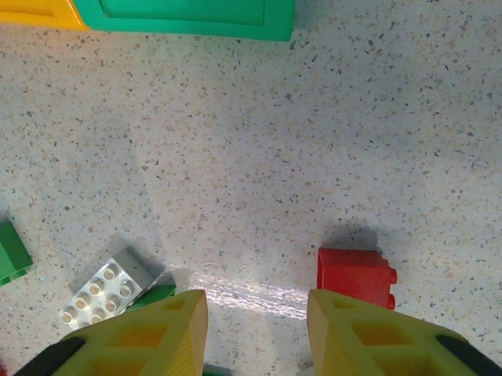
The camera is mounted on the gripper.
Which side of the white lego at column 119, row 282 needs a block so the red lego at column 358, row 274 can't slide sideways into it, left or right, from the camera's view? right
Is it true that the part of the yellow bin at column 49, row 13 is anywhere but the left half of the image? no
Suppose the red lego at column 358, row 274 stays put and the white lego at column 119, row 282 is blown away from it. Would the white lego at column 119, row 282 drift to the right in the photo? no
